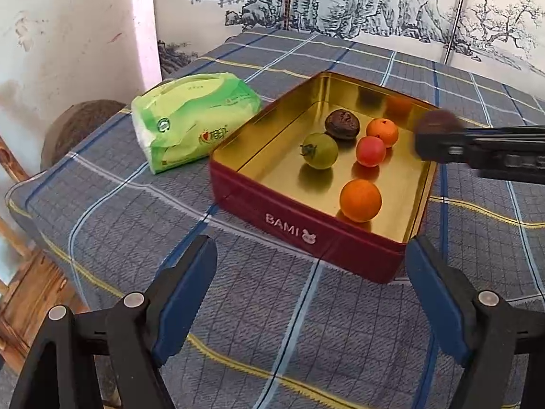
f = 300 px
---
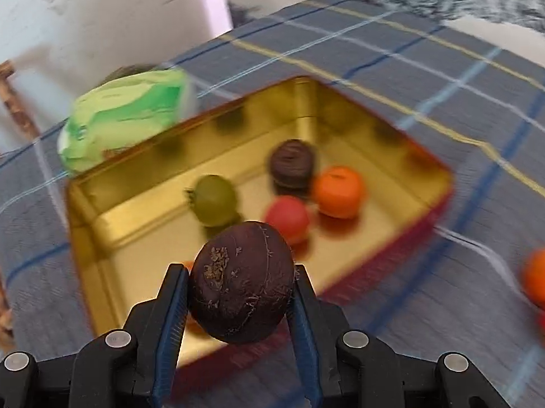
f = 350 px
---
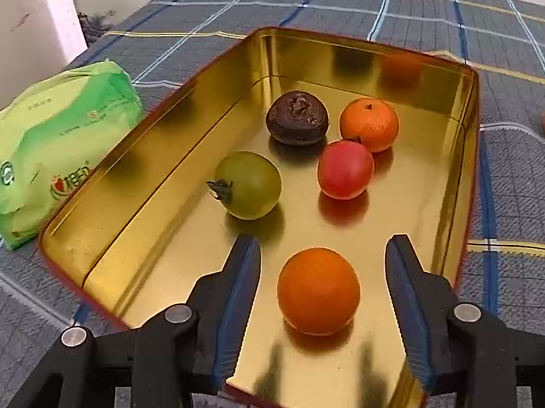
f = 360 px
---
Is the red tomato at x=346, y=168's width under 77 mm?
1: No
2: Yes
2
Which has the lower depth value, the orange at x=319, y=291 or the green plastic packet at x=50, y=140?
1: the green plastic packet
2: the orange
2
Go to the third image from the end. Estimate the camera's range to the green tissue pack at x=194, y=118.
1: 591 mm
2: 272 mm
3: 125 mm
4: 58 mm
2
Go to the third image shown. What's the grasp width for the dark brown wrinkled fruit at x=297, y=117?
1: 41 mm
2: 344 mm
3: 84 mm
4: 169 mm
1
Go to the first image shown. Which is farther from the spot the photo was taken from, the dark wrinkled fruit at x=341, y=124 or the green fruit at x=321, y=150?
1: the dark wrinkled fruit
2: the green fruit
1
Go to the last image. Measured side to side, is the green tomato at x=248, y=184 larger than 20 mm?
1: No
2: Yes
2
